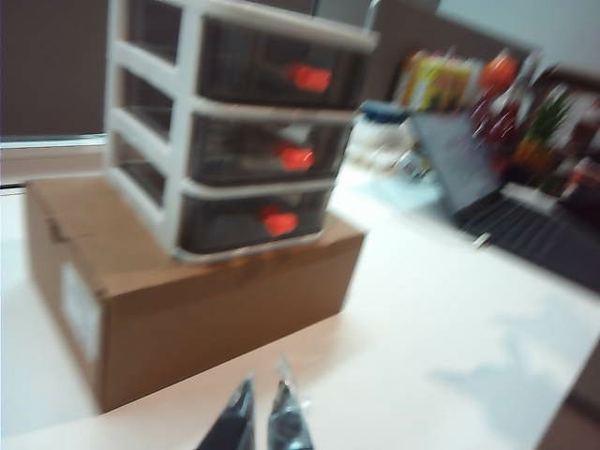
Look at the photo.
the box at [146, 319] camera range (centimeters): 27.1
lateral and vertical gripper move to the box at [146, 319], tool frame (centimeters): 9.4 to the left / 10.4 down
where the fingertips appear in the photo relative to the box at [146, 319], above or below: below
